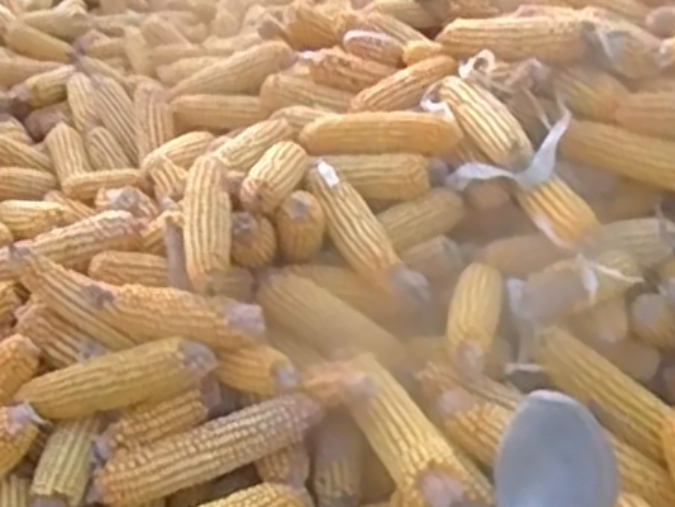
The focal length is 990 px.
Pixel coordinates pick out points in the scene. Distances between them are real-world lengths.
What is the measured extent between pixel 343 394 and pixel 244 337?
0.107m

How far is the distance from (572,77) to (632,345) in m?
0.285

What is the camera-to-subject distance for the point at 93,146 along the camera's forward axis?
124.4 cm

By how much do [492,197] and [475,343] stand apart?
20.8 centimetres

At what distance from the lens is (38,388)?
857mm

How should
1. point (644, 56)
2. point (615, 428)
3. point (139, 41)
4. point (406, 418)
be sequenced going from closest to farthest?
point (406, 418), point (615, 428), point (644, 56), point (139, 41)

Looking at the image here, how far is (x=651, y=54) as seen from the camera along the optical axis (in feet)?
3.502

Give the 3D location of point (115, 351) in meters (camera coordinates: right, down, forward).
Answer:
(-0.202, 0.088, 0.880)

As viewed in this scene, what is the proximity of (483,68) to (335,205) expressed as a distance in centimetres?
25.8

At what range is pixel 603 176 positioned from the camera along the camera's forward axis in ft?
3.485

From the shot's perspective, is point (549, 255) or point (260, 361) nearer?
point (260, 361)

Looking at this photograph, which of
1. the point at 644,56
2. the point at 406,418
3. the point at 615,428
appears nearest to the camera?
the point at 406,418

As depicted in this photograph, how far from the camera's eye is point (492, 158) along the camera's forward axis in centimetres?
103.6

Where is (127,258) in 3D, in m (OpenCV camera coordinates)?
(-0.202, 0.004, 0.939)

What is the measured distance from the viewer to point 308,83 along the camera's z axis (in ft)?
3.942

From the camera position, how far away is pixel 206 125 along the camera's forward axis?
1.223 meters

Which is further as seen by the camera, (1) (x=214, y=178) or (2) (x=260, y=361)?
(1) (x=214, y=178)

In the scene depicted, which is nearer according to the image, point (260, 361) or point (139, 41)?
point (260, 361)

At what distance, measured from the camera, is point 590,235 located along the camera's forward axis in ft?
3.152

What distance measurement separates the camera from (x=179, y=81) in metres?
1.293

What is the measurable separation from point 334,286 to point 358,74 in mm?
324

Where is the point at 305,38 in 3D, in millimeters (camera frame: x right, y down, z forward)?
(-42, -269, 1267)

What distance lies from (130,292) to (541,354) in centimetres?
37.8
